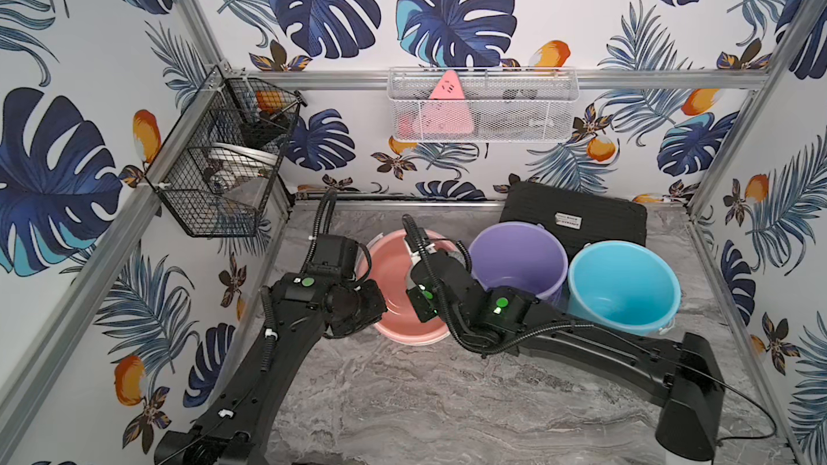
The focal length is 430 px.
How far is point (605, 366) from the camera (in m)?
0.486
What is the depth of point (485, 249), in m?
0.930
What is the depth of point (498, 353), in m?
0.537
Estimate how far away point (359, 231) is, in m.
1.181
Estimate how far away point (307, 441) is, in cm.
84.2
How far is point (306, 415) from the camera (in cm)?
86.9
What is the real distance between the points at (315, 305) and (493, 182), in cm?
78.2
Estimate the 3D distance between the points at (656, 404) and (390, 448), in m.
0.547
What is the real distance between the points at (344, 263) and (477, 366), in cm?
42.0
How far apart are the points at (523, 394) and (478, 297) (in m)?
0.390
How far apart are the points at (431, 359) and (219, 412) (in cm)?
54.7
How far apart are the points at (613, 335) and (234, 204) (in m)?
0.642
